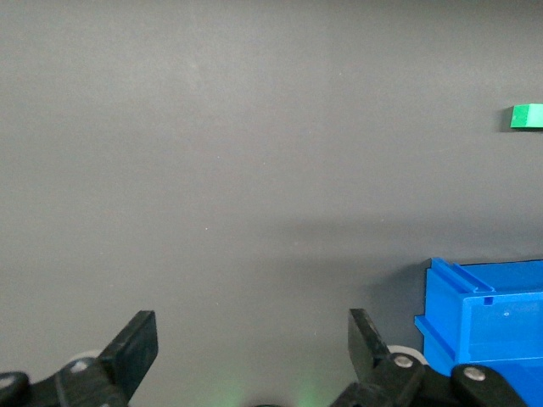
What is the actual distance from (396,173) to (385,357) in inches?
19.39

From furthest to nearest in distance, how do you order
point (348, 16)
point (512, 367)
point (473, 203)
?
point (512, 367)
point (473, 203)
point (348, 16)

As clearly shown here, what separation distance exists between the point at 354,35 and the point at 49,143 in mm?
518

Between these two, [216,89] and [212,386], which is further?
[212,386]

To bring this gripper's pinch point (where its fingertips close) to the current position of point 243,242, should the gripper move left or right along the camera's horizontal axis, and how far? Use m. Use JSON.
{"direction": "left", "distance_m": 0.044}

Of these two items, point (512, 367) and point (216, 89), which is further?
point (512, 367)

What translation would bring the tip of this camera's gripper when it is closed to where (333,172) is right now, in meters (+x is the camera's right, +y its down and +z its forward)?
(0.111, -0.121, 0.390)

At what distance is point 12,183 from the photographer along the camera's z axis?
1.774 ft

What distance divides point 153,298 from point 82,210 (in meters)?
0.195

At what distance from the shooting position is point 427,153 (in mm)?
553

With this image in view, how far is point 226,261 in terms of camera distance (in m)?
0.581

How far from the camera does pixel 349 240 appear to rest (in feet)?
1.902

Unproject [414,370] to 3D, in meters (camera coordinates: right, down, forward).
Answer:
(0.043, 0.050, 0.100)

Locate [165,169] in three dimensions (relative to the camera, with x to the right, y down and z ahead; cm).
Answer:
(-18.1, -6.3, 54.5)

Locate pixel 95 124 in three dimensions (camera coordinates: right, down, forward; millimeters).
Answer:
(-288, -134, 526)

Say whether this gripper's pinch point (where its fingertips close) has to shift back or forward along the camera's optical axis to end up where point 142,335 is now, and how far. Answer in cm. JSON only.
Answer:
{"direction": "back", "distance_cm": 2.9}

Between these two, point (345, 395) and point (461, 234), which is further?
point (461, 234)

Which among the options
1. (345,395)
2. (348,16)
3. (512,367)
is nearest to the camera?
(345,395)

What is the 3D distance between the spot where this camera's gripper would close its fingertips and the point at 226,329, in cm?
48.0

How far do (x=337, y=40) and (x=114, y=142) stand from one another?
39.1 centimetres

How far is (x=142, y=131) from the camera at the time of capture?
531 millimetres

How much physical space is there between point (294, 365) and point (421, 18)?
0.641 metres

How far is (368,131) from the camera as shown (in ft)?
1.777

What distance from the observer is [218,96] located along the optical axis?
1.716 ft

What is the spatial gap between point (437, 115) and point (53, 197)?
0.656 metres

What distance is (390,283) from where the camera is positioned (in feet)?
1.967

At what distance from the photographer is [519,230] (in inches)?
23.04
